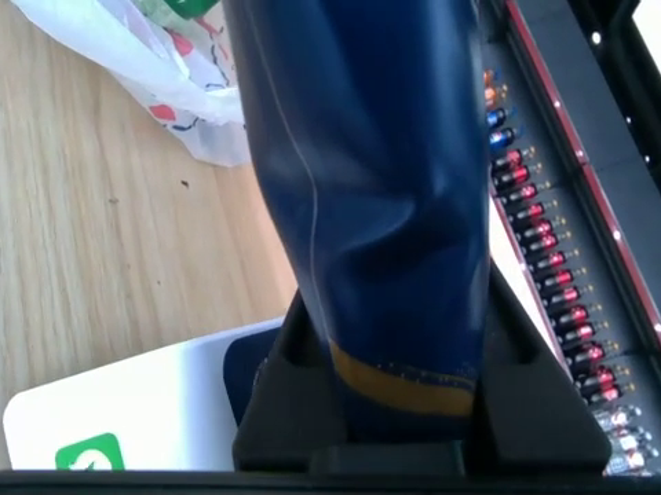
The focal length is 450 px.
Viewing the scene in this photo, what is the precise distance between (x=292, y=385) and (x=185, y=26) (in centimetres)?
36.3

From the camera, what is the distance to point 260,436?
0.224ft

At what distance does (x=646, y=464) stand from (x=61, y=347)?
6.920ft

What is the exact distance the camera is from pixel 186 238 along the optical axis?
288 millimetres

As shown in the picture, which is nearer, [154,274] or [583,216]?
[154,274]

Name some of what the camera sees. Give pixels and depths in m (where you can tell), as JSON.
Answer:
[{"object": "white box", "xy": [102, 413], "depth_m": 0.120}, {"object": "dark blue tube", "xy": [371, 179]}]

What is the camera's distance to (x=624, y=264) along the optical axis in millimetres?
1692

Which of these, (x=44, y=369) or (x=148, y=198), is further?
(x=148, y=198)

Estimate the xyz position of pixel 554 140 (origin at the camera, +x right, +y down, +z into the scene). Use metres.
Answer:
(1.001, -0.476, 1.955)

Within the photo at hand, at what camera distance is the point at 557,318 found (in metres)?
1.765

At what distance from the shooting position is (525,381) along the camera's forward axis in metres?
0.073

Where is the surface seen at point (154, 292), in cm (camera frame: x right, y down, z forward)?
(-9.0, 2.3, 24.2)

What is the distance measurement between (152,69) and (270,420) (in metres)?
0.182

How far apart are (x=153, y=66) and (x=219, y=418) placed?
15.3cm

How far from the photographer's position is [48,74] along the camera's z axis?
0.228 meters

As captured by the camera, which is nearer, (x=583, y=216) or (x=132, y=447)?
(x=132, y=447)

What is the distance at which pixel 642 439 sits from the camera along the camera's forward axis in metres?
1.656

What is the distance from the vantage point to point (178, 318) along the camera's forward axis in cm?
25.0
